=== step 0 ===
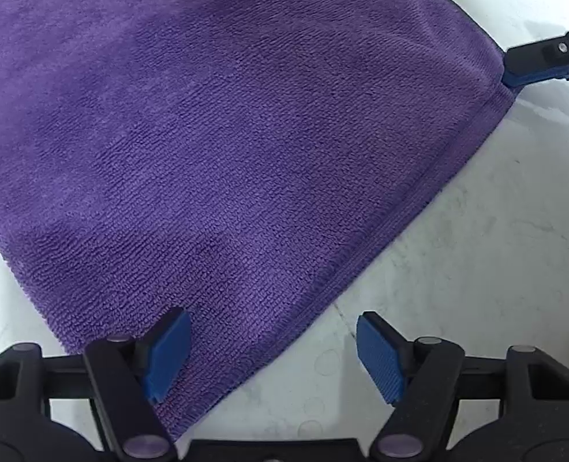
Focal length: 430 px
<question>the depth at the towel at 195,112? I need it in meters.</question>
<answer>About 0.19 m.</answer>
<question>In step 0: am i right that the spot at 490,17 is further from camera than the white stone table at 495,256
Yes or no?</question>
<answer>Yes.</answer>
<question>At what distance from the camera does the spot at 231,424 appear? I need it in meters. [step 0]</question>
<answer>About 0.16 m.</answer>
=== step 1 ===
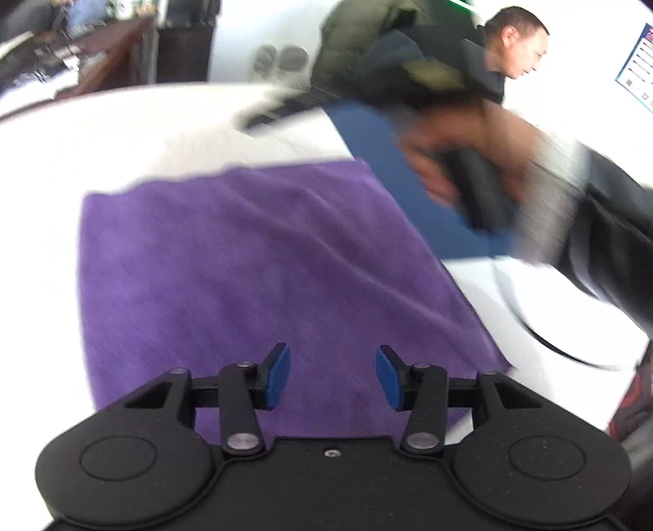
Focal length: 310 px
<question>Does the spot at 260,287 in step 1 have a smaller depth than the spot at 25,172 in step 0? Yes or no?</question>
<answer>No.</answer>
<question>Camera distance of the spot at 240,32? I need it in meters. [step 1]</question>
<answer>About 1.32 m.</answer>
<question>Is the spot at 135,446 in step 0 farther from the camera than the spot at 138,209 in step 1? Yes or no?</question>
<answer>No.</answer>
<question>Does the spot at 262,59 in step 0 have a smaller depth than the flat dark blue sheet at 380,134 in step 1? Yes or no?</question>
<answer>Yes.</answer>
